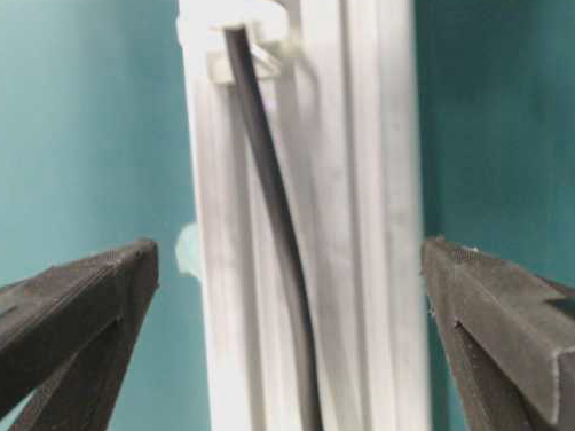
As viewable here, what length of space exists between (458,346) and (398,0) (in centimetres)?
11.3

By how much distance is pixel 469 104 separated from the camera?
231mm

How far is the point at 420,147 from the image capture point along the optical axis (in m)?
0.232

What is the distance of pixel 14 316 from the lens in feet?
0.318

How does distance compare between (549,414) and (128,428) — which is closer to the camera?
(549,414)

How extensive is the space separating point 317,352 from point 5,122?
0.118m

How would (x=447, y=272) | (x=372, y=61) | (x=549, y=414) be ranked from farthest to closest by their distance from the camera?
(x=372, y=61) → (x=447, y=272) → (x=549, y=414)

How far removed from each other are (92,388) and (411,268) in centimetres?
11.4

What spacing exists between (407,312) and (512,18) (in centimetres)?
9.6

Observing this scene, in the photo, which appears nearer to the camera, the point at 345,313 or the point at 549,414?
the point at 549,414

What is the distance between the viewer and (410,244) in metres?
0.216

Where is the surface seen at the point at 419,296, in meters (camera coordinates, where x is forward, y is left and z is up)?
(0.216, -0.039, -0.024)

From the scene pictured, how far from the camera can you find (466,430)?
237mm

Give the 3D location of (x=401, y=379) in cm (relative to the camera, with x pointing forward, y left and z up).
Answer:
(21.6, -3.3, -4.8)

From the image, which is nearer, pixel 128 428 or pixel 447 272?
pixel 447 272

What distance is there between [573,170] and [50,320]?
18.0 centimetres

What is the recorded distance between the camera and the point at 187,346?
9.16 inches

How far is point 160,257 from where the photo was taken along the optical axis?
0.230 m

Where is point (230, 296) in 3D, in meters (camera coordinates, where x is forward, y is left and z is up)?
(0.217, 0.017, -0.024)

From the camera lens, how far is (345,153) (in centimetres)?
21.3

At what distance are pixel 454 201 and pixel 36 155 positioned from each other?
13.0 cm

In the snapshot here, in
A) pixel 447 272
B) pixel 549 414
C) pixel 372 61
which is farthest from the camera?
pixel 372 61

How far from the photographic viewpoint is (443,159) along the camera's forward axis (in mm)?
232
